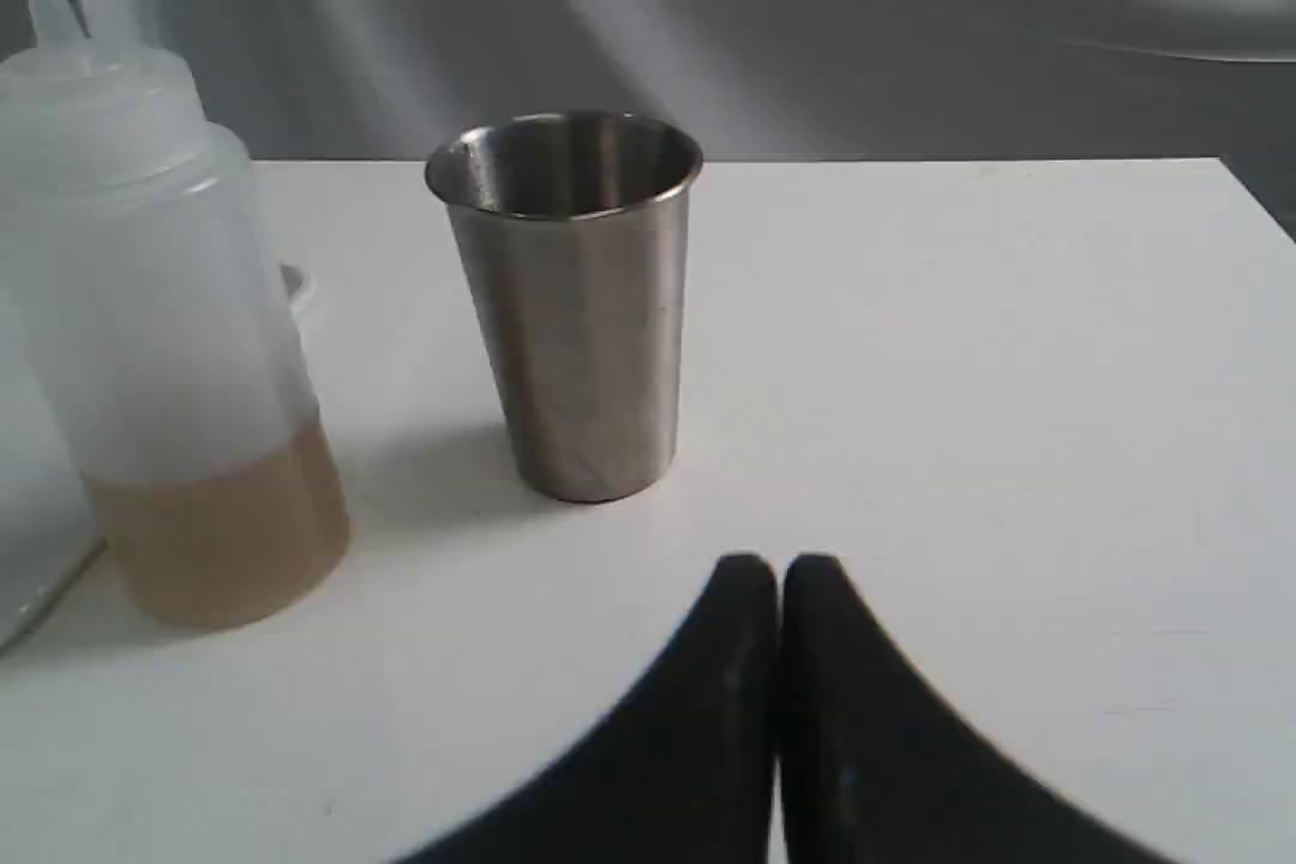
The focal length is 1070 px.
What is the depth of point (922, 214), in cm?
63.5
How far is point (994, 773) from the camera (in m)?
0.07
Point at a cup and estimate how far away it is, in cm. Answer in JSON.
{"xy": [574, 312], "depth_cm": 34.6}
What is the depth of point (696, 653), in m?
0.09
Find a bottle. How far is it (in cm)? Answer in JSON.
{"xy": [169, 349], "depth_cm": 28.7}
